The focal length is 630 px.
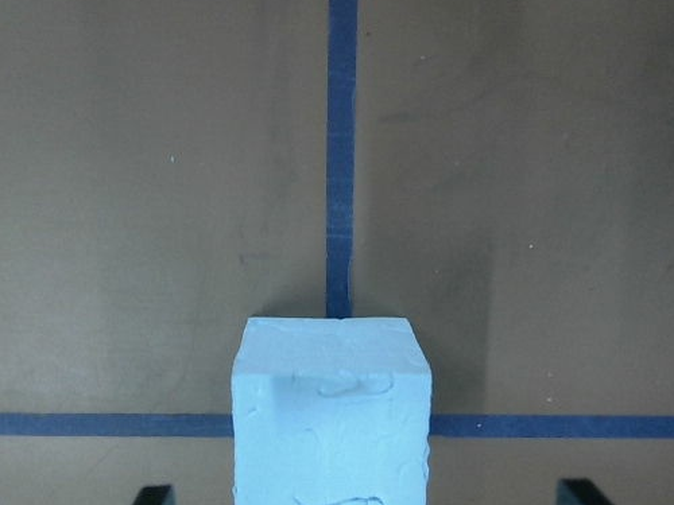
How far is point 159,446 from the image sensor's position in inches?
9.76

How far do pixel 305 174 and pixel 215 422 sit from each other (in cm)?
10.5

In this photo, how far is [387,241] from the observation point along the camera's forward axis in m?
0.235

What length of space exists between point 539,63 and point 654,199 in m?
0.066

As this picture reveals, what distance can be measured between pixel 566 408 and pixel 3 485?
23.0cm

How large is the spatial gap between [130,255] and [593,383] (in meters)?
0.186

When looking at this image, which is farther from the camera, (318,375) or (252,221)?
(252,221)

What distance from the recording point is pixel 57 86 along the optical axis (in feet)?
0.723

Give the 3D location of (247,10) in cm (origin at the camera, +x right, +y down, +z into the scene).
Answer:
(-3.1, -8.4, 21.8)

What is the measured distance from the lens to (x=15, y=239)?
23.0 centimetres

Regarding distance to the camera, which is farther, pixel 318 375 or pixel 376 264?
pixel 376 264

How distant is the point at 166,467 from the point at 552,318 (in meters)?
0.164

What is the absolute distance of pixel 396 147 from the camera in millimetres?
228

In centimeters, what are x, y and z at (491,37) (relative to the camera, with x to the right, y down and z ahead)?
(5.3, -7.5, 22.2)

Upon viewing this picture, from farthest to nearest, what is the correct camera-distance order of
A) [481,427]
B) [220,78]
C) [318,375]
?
[481,427]
[220,78]
[318,375]

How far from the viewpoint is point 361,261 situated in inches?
9.28

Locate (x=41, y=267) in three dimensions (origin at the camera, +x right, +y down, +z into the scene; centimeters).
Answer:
(-11.1, 0.6, 23.2)

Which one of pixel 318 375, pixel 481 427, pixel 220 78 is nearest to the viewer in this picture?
pixel 318 375

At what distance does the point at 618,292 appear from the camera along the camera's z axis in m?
0.241

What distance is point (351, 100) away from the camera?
0.225 meters

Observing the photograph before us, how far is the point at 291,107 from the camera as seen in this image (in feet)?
0.736

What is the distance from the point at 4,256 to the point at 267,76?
119 millimetres
